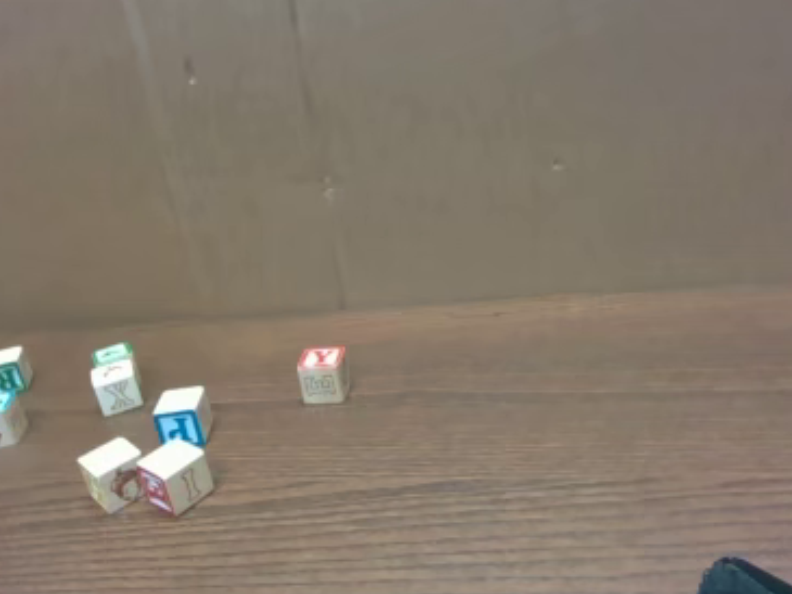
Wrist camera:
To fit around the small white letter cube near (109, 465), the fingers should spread 3 centimeters.
